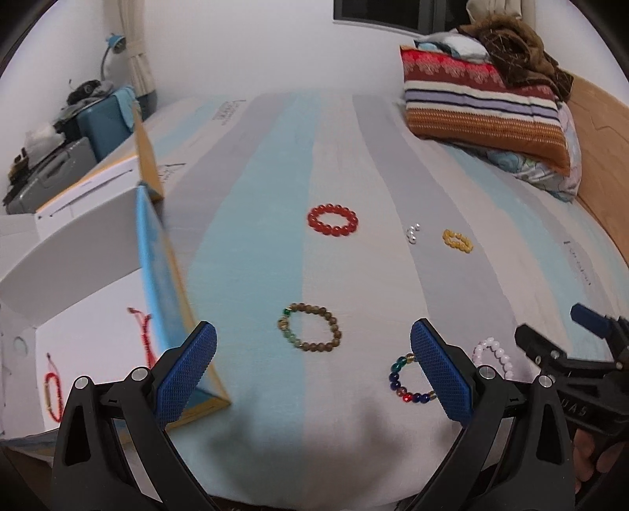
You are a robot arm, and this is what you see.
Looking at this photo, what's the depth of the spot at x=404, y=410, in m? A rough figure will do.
Roughly 0.19 m.
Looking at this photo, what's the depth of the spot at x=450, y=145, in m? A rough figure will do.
Roughly 0.71 m.
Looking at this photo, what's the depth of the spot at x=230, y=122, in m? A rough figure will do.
Roughly 0.76 m.
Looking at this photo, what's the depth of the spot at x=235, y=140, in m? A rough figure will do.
Roughly 0.63 m.
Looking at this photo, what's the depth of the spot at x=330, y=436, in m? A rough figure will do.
Roughly 0.17 m.
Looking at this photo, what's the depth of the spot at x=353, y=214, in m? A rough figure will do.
Roughly 0.37 m.
